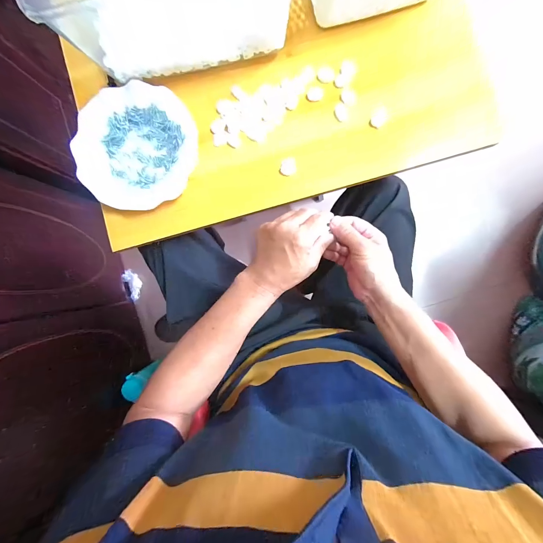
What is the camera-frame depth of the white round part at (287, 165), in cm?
39.8
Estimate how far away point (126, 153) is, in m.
0.389
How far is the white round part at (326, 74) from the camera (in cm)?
39.4
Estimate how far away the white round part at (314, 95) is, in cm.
39.5
